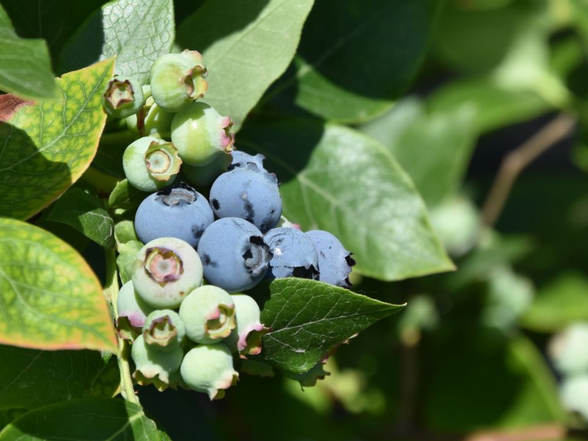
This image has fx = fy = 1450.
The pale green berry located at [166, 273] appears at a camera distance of 23 cm.
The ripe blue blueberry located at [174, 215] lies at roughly 24 cm from the camera.
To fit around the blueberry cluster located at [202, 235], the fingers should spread 4 cm.
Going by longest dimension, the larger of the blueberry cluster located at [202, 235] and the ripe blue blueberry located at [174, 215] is the blueberry cluster.
